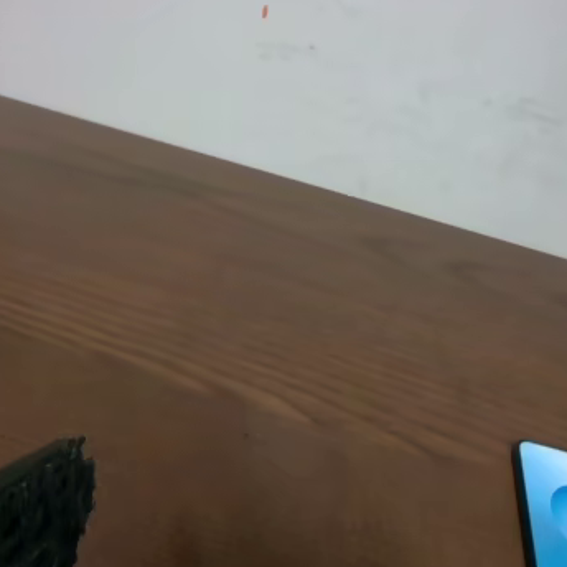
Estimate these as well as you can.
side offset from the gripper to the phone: Right: 0.13 m.
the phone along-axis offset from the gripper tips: 0.17 m.
